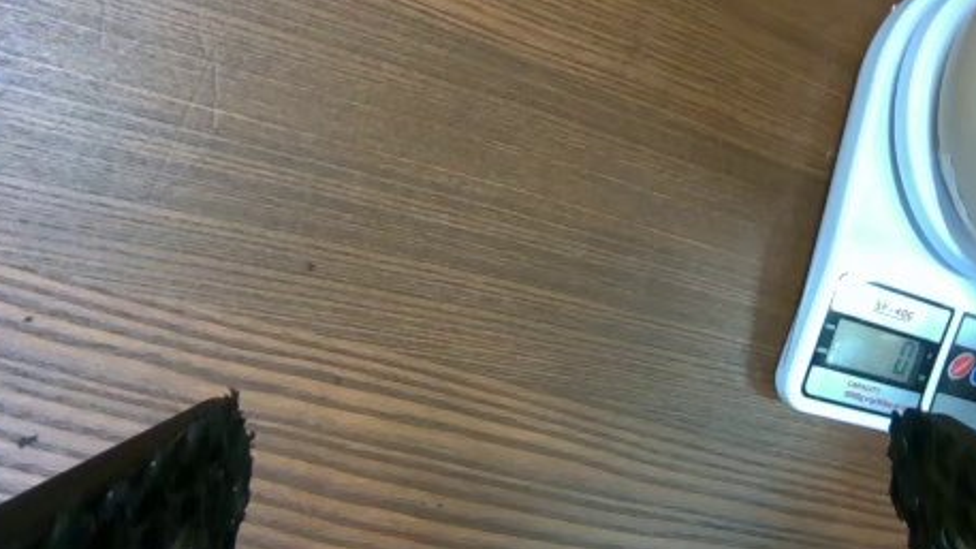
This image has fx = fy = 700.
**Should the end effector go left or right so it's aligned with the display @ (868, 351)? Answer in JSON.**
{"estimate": "right"}

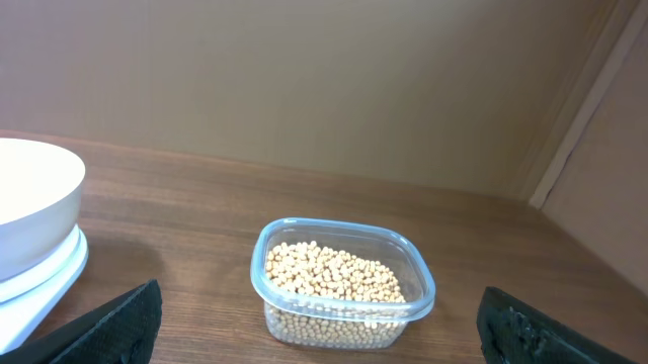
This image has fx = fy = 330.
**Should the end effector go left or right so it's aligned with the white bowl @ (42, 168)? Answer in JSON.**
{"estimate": "left"}

